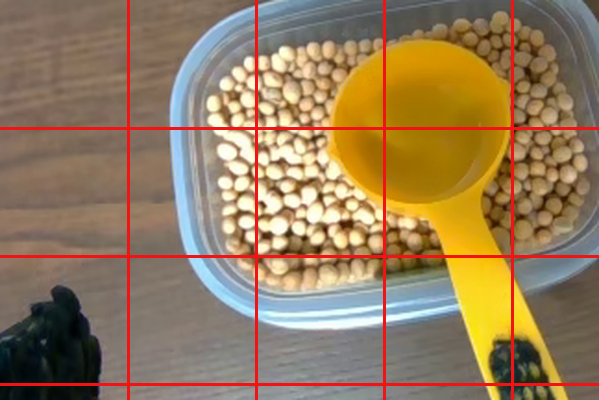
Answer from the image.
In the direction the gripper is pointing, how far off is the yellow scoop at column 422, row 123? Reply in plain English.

14.2 cm from the fingertips.

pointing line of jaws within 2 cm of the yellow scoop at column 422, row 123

Nope

